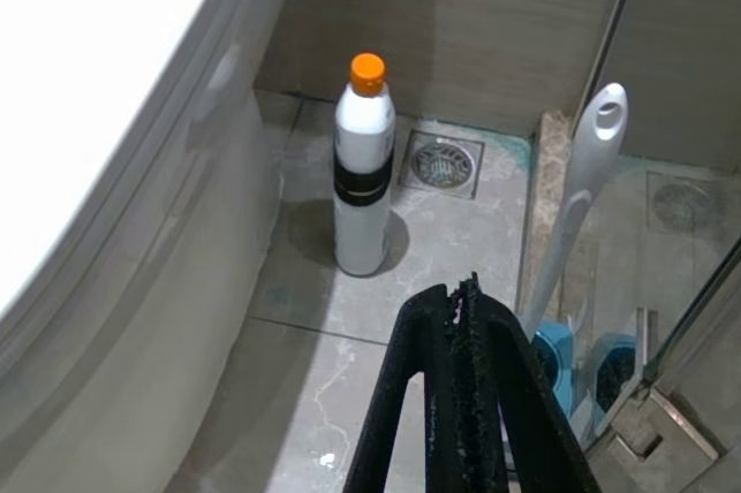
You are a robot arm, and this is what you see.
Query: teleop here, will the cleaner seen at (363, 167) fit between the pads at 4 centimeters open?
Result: No.
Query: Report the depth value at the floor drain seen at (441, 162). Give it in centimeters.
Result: It's 94.9 centimeters away.
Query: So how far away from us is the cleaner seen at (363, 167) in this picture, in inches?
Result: The cleaner seen at (363, 167) sits about 28.5 inches away.
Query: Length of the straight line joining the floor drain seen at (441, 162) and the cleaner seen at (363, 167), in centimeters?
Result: Roughly 25.1 centimeters in a straight line.
